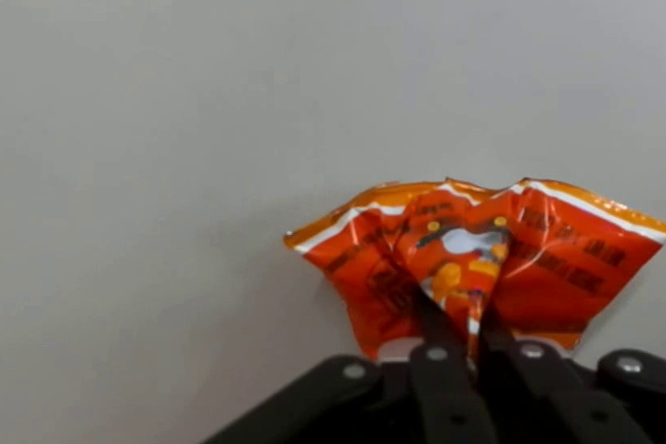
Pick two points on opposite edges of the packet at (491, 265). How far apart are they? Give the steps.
Real span ≈ 8.6 cm
Edge pixels: (322, 273), (651, 258)
Span in pixels = √((651 − 322)² + (273 − 258)²) = 329 px
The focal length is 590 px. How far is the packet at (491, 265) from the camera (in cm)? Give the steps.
Distance from the camera = focal length × real span / span in pixels = 590 × 8.6 / 329 = 15.4 cm
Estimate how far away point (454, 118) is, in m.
0.190
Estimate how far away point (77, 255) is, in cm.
19.8
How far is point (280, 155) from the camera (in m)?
0.191
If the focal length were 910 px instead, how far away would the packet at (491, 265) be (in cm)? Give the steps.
Distance from the camera = focal length × real span / span in pixels = 910 × 8.6 / 329 = 23.8 cm
